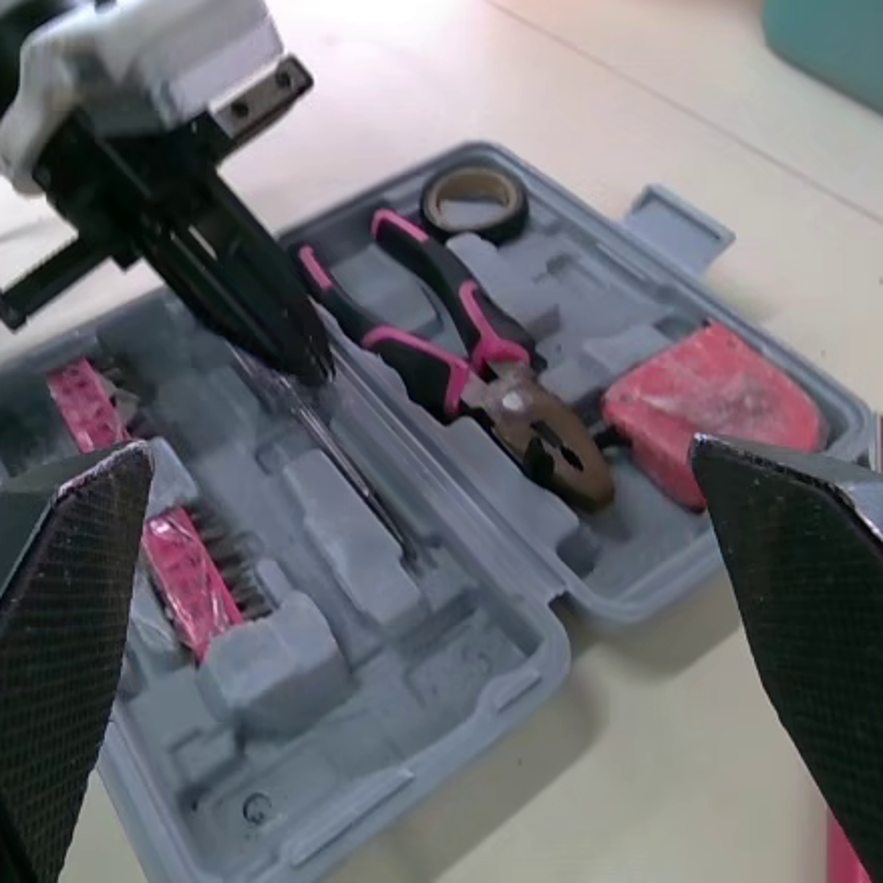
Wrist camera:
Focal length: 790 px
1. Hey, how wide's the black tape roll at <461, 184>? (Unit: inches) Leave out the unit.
1.7
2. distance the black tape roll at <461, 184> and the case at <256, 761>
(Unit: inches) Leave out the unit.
9.5
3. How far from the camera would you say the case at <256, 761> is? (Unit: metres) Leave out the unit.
0.204
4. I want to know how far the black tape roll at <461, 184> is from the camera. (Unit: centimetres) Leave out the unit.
33.6
